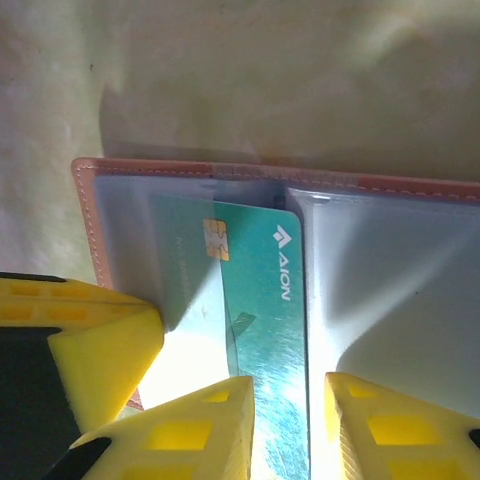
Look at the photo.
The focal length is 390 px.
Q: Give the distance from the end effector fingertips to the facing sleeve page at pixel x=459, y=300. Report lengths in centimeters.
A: about 4 centimeters
